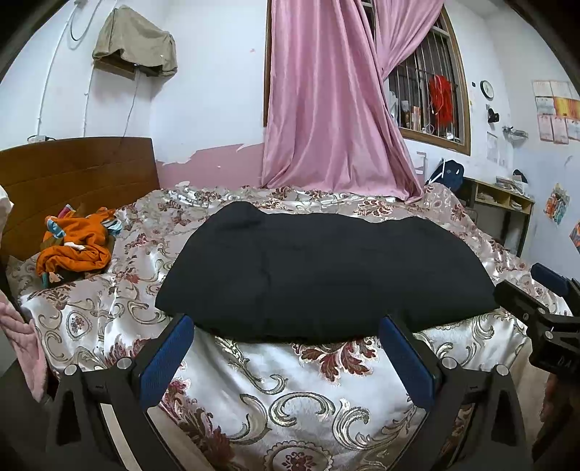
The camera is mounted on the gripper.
Could you work out the distance between pixel column 184, row 184 and pixel column 259, row 156? Use a full sentence. Answer: Taking depth into account, pixel column 184, row 184 and pixel column 259, row 156 are 60.6 cm apart.
Which is nearest the camera out of pixel column 128, row 393 and pixel column 184, row 184? Use a full sentence. Answer: Of pixel column 128, row 393 and pixel column 184, row 184, the camera is closer to pixel column 128, row 393.
For this image, is the camera closer to pixel column 369, row 237 or not, when compared with pixel column 314, row 111? Answer yes or no. Answer: yes
